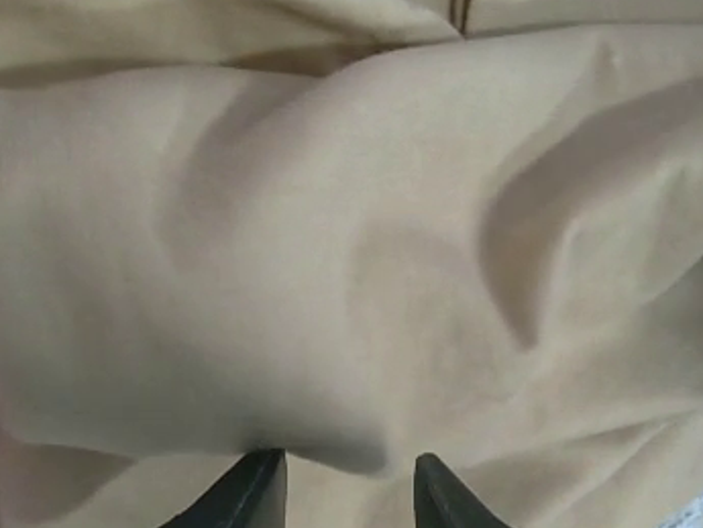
Is the closest approach of the TCP's axis to the tan cloth seen at column 485, row 253 within 5 cm?
(A) No
(B) Yes
(B) Yes
